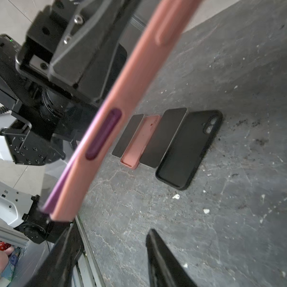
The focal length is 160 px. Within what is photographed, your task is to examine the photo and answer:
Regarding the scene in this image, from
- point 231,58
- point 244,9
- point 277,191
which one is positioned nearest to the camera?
point 277,191

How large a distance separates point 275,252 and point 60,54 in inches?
10.08

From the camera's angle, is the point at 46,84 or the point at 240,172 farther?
the point at 240,172

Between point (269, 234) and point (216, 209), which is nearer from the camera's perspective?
point (269, 234)

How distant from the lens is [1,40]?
15.0cm

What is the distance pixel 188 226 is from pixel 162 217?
0.154 ft

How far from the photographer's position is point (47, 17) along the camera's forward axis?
4.54 inches

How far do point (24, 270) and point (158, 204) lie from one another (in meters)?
0.58

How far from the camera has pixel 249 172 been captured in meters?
0.24

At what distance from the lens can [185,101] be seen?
413 mm

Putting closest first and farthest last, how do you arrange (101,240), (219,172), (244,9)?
1. (219,172)
2. (101,240)
3. (244,9)

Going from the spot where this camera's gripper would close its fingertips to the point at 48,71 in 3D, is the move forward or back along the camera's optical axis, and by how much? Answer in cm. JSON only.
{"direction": "forward", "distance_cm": 1.7}

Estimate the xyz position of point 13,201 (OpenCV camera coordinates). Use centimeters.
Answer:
(-29.8, 12.7, 31.9)

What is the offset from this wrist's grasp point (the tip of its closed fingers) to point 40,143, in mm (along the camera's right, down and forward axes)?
(-116, -51, 99)

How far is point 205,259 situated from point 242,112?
0.703ft

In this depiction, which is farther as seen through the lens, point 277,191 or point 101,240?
point 101,240

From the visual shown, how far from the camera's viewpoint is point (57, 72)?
0.347 ft

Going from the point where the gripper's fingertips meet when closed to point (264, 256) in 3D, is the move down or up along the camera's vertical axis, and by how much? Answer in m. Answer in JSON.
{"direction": "down", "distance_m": 0.056}

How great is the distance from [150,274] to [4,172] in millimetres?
745

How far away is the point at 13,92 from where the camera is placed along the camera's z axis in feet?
0.51

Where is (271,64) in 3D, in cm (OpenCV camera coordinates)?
(20.3, -12.2, 31.5)

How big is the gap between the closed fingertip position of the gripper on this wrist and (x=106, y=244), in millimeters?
286

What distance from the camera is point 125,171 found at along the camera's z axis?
1.388 ft

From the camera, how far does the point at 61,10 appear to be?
0.388 feet

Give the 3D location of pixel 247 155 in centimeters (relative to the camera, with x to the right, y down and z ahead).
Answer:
(13.8, 1.5, 25.6)

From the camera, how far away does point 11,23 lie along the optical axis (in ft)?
1.70

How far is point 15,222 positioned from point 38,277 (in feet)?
1.25
